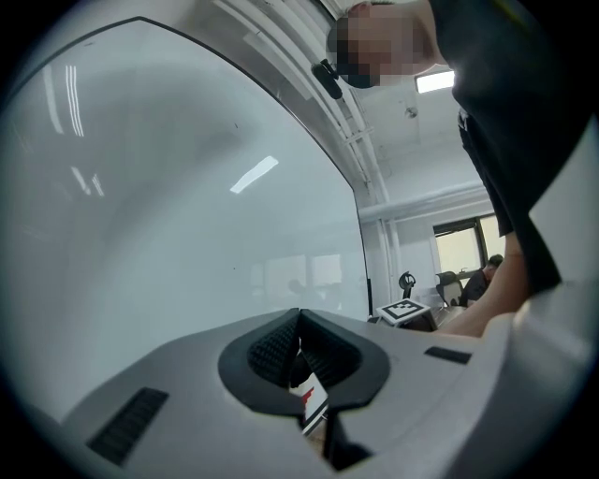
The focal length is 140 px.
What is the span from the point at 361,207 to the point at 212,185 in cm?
260.0

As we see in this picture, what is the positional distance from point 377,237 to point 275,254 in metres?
2.522

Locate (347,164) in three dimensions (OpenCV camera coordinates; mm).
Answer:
(945, -1485, 2481)

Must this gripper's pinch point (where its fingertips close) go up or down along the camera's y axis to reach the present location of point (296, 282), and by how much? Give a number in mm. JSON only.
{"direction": "down", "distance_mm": 29}

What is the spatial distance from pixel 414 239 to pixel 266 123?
2561 mm

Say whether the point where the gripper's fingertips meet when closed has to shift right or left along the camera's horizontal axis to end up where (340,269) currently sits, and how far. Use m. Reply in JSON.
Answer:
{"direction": "right", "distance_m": 0.130}

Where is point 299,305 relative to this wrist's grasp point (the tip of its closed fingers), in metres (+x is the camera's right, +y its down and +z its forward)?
(-0.006, 0.077, 0.157)

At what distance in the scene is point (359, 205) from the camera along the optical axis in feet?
7.923

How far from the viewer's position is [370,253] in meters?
2.332

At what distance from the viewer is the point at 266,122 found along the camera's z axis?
28.3 cm

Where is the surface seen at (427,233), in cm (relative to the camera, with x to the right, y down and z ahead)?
(207.3, -11.0, 182.8)

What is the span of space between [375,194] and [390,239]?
2.689 ft

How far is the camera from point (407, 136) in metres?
1.884

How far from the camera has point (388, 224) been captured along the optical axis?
211.2cm

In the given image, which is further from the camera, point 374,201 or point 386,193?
point 374,201

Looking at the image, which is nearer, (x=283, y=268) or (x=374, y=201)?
(x=283, y=268)

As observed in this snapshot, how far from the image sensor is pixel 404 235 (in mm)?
2016

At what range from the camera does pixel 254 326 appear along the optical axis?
76mm

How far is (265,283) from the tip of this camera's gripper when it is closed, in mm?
120

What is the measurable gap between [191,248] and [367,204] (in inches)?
105.29

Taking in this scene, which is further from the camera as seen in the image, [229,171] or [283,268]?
[283,268]

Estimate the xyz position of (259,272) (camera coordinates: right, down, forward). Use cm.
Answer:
(-6.0, 5.0, 20.8)

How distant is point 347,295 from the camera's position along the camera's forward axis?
48.1 centimetres

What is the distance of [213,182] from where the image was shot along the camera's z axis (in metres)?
0.169

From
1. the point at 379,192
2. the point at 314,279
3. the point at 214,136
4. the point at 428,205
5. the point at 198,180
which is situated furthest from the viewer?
the point at 379,192

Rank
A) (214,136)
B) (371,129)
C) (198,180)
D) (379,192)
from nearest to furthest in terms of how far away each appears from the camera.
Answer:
(198,180) < (214,136) < (371,129) < (379,192)

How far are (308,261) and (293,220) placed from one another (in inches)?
3.89
